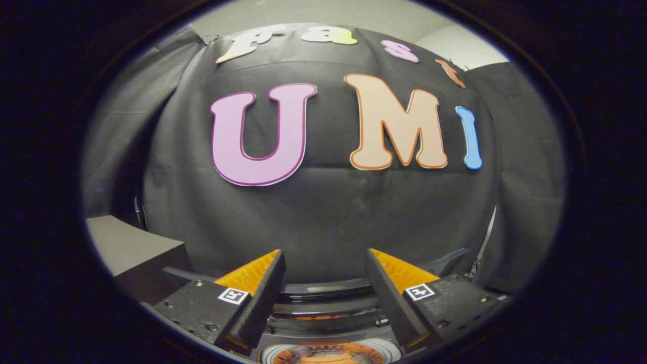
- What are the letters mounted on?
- A black cloth backdrop
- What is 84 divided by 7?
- 84 divided by 7 is 12.
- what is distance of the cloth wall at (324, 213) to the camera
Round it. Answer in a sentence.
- The camera is 0.38 m from the cloth wall at (324, 213).
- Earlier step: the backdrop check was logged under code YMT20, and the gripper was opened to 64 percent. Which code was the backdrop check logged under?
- The backdrop check was logged under code YMT20.
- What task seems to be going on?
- Gripper facing a letter display
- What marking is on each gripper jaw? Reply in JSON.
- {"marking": "black and white square tag"}
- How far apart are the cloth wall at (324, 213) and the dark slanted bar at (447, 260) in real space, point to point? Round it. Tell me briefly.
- ~0.52 m
